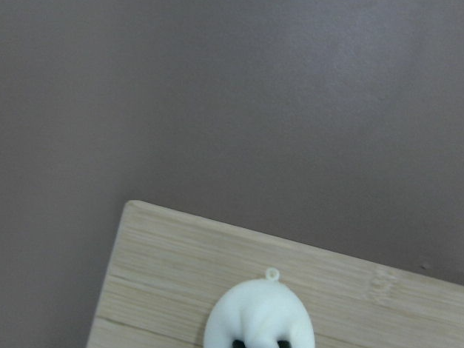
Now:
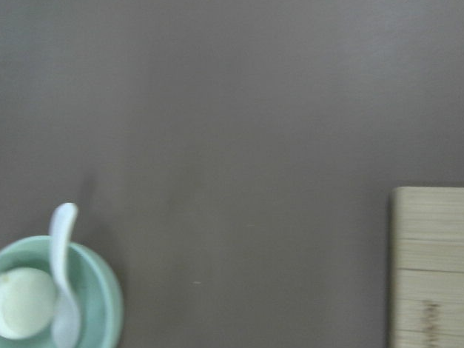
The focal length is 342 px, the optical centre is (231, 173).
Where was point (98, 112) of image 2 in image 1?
out of view
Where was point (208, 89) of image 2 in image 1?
out of view
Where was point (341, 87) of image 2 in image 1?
[108, 39]
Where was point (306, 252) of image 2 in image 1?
out of view
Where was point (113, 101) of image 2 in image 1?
out of view
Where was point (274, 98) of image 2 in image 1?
[13, 32]
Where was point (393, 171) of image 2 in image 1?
[140, 175]
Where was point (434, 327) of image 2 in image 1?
out of view
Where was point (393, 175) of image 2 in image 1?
[138, 180]
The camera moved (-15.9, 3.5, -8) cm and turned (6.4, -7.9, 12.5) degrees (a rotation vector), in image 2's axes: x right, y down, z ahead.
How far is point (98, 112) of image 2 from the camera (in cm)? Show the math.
In image 1: out of view, so can't triangulate
Depth by eye ≈ 35.2 cm
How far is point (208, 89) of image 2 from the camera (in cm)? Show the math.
In image 1: out of view, so can't triangulate
Depth by eye ≈ 33.2 cm
